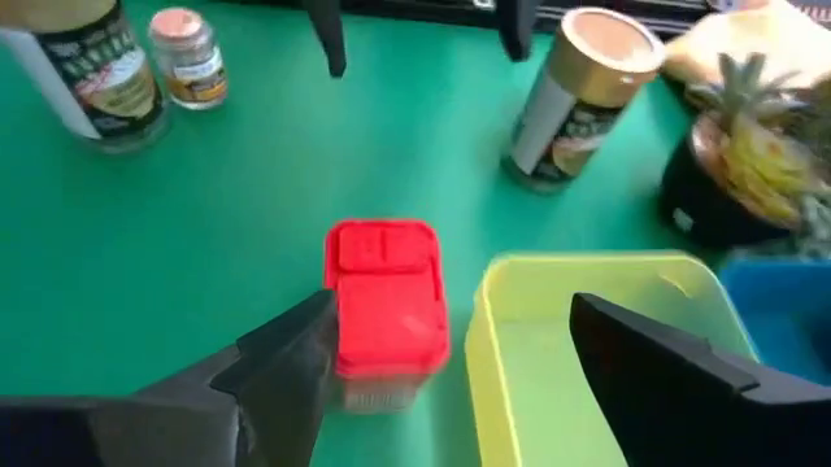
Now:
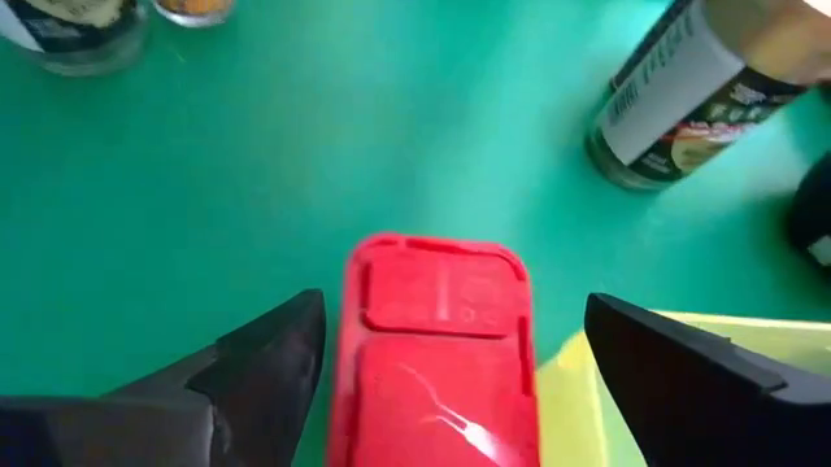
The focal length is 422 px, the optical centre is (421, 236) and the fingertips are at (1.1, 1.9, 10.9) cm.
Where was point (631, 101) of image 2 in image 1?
[522, 130]
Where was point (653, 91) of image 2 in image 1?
[532, 121]
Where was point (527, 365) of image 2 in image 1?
[437, 283]
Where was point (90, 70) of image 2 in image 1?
[131, 147]
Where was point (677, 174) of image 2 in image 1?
[566, 177]
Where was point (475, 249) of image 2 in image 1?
[402, 224]
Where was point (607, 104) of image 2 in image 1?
[513, 134]
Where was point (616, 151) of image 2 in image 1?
[520, 166]
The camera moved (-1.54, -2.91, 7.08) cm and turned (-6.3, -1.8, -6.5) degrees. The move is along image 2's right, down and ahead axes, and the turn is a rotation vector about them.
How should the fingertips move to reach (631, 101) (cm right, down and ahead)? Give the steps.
Match in image 1: (522, 130)
Lens distortion: small
With the camera's turn undone = (522, 130) rotated by (6.3, 1.8, 6.5) degrees = (554, 92)
Parallax in x = 554 − 631 = -77 px
Pixels from centre = 554 − 421 = 133 px
Depth = (focal length × move right − pixels from centre × move ahead) / parallax = (422 × (-1.54) − 133 × 7.08) / (-77) = (-649.88 − 941.64) / (-77) = -1591.52 / (-77) = 20.7 cm
Right of the camera = (x − centre x) × depth / focal length = (631 − 421) × 20.7 / 422 = 10.3 cm
Down from the camera = (y − centre y) × depth / focal length = (101 − 236) × 20.7 / 422 = -6.6 cm
Offset = (right, down, depth) − fingertips = (10.3, -6.6, 20.7) − (1.1, 1.9, 10.9) = (9.2, -8.5, 9.8) cm
Is that point where the fingertips would close? no
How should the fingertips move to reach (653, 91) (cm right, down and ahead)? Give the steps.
Match in image 1: (532, 121)
Lens distortion: small
With the camera's turn undone = (532, 121) rotated by (6.3, 1.8, 6.5) degrees = (566, 83)
Parallax in x = 566 − 653 = -87 px
Pixels from centre = 566 − 421 = 145 px
Depth = (focal length × move right − pixels from centre × move ahead) / parallax = (422 × (-1.54) − 145 × 7.08) / (-87) = (-649.88 − 1026.6) / (-87) = -1676.48 / (-87) = 19.3 cm
Right of the camera = (x − centre x) × depth / focal length = (653 − 421) × 19.3 / 422 = 10.6 cm
Down from the camera = (y − centre y) × depth / focal length = (91 − 236) × 19.3 / 422 = -6.6 cm
Offset = (right, down, depth) − fingertips = (10.6, -6.6, 19.3) − (1.1, 1.9, 10.9) = (9.5, -8.5, 8.4) cm
Is that point where the fingertips would close? no
